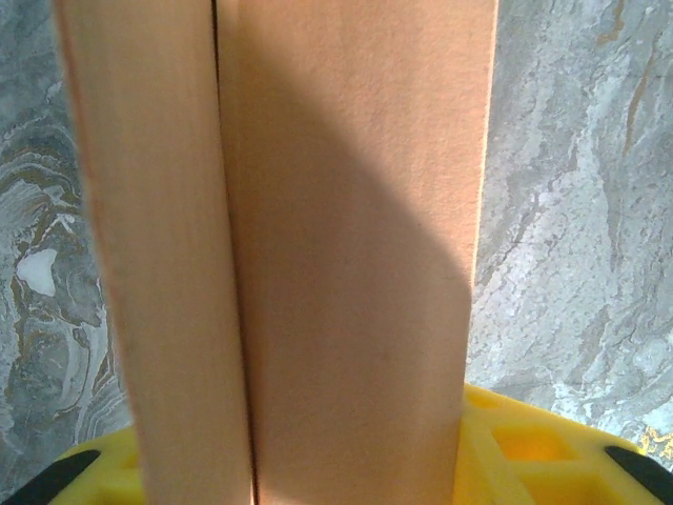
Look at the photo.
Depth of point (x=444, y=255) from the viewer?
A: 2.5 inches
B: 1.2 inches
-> A
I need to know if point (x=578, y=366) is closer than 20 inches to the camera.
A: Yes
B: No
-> A
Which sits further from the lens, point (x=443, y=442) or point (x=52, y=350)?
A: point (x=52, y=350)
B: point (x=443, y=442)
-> A
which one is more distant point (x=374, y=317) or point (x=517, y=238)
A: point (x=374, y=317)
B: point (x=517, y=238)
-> B
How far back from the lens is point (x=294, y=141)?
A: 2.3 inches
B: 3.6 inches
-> A
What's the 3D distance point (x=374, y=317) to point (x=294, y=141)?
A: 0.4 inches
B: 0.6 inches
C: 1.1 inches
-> C
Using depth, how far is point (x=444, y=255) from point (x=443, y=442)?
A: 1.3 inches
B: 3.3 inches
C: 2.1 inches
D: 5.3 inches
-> A
